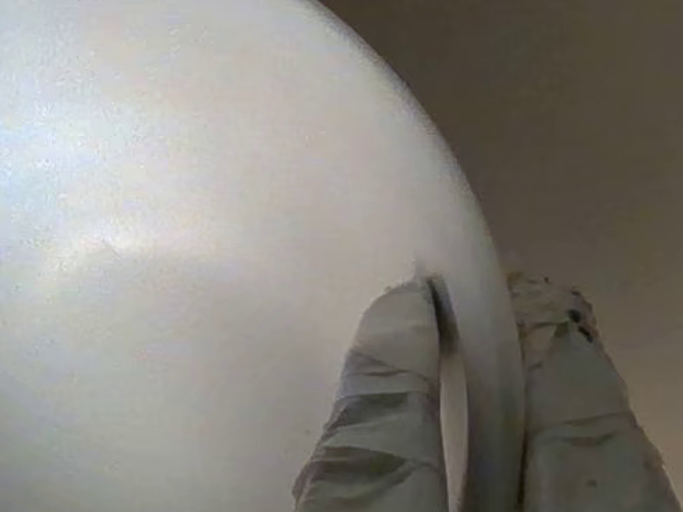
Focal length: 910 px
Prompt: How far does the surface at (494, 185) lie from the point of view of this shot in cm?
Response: Approximately 16.8 cm.

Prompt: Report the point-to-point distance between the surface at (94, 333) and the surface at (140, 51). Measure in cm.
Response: Best guess: 5.2 cm.

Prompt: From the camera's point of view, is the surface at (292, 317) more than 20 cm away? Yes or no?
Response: no

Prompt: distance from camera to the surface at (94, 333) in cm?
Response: Its depth is about 16.1 cm.

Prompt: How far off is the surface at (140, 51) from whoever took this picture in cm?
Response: It's 13.5 cm away.

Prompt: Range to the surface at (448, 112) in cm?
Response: The surface at (448, 112) sits about 17.3 cm away.

